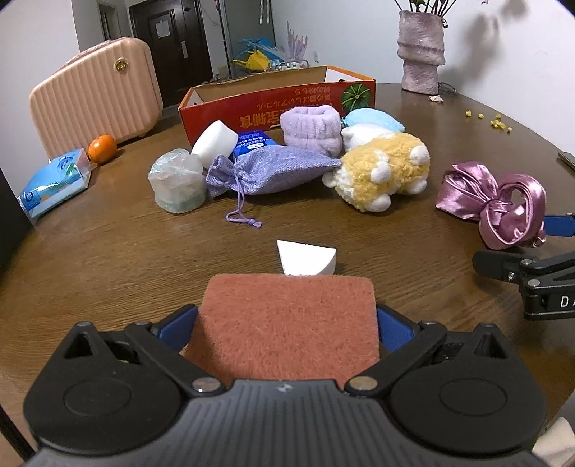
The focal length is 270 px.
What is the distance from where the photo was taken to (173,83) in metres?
3.739

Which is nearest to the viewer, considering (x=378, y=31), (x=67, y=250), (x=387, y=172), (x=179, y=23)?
(x=387, y=172)

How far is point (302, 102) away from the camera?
38.7 cm

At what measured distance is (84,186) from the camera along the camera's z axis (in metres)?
0.355

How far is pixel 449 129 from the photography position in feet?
1.272

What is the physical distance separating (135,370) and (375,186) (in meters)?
0.208

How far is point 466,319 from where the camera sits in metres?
0.148

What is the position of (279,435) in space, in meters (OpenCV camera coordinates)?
(-0.001, 0.038, 0.043)

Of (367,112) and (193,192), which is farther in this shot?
(367,112)

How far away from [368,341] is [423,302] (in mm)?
82

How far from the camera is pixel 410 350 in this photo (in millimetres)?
74

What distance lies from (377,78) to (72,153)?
1273 mm

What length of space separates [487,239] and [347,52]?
1.516 metres

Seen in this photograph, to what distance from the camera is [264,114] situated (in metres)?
0.387

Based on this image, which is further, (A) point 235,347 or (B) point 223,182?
(B) point 223,182

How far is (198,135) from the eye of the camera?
1.263 feet

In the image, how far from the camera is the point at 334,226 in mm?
229

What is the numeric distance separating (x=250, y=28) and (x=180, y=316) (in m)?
3.178

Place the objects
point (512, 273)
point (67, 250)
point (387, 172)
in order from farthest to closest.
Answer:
1. point (67, 250)
2. point (387, 172)
3. point (512, 273)

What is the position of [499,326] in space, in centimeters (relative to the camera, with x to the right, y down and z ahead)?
(15.0, 6.0, 13.8)

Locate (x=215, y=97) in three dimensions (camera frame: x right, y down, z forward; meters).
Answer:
(-0.162, -0.326, 0.540)

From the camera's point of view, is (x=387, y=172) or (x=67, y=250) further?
(x=67, y=250)

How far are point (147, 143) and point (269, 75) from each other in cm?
31.0
